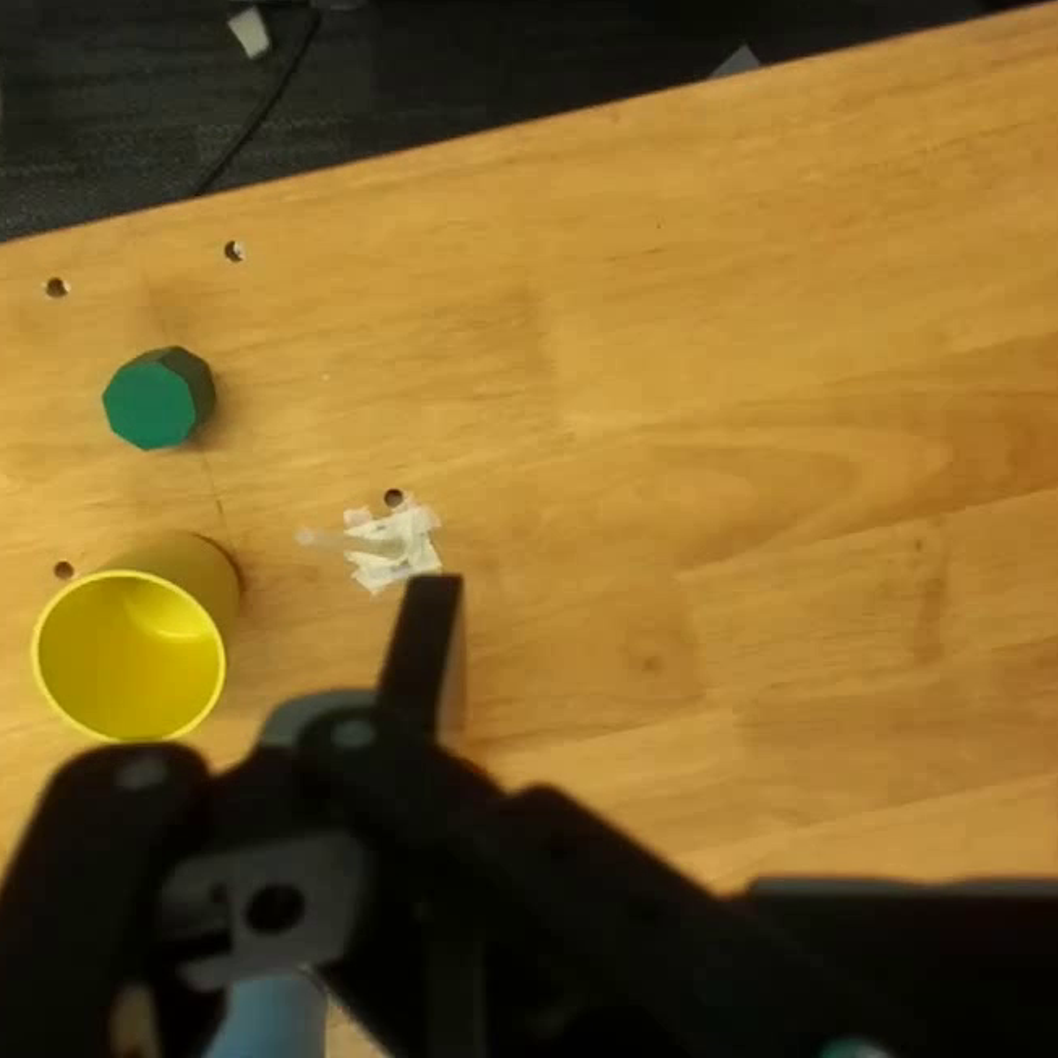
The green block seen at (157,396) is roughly 4.6 cm across.
